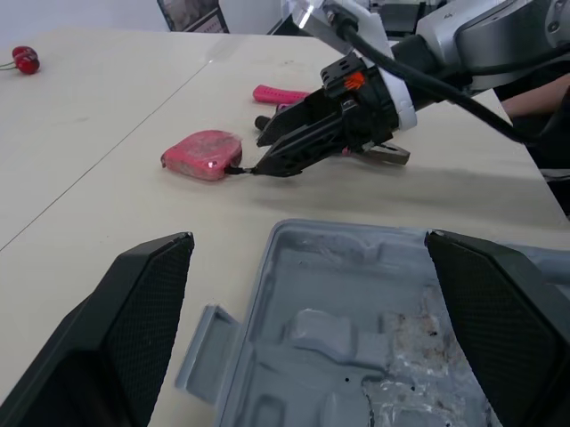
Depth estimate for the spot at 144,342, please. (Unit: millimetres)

70

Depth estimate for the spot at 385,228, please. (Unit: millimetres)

222

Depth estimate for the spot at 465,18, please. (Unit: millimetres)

207

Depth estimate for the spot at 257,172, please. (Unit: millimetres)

274

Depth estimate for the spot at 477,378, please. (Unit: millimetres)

76

